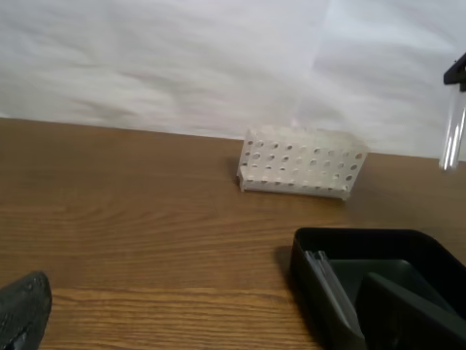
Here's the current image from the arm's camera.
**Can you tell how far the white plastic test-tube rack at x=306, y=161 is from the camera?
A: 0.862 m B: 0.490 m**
B

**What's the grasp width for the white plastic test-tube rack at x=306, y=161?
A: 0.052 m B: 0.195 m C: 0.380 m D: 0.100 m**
D

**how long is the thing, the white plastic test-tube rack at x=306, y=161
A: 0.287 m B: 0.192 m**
B

